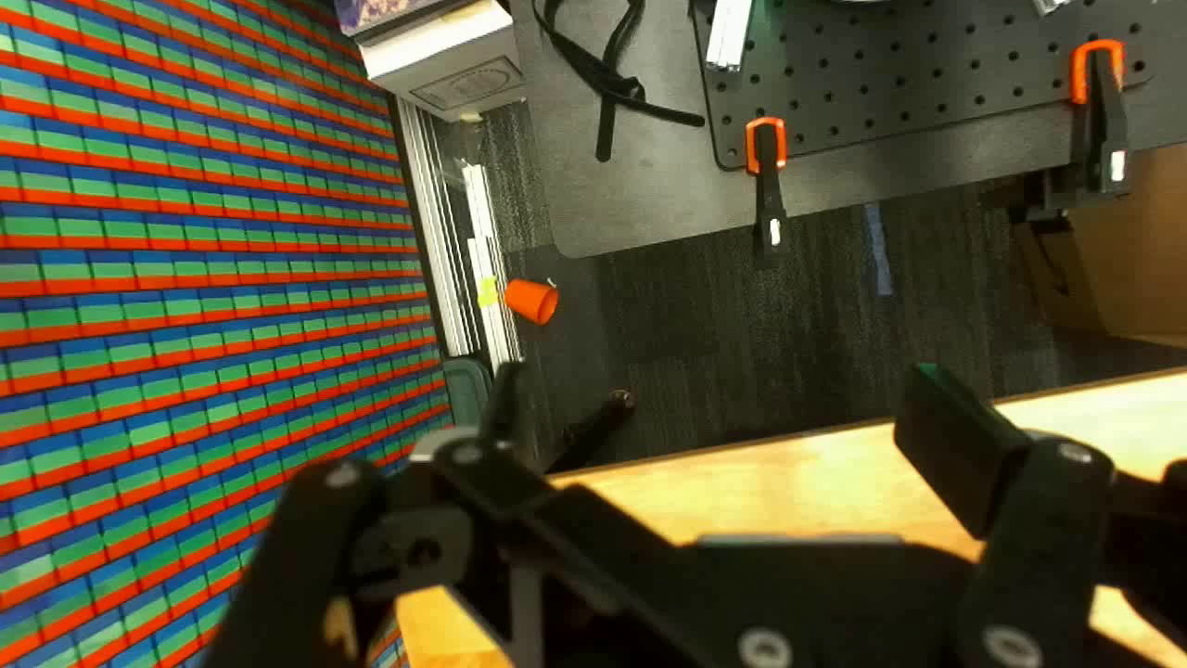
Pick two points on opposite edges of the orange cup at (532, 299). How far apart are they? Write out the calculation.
Actual size ≈ 10.9 cm
Edge pixels: (507, 287), (555, 310)
Size in pixels = √((555 − 507)² + (310 − 287)²) = 53 px
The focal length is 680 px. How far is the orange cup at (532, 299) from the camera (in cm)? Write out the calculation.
Depth = focal length × actual size / size in pixels = 680 × 10.9 / 53 = 139.8 cm
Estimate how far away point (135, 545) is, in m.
0.675
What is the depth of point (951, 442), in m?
0.138
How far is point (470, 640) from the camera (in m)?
0.644
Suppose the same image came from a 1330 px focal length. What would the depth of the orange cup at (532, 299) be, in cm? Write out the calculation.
Depth = focal length × actual size / size in pixels = 1330 × 10.9 / 53 = 273.5 cm
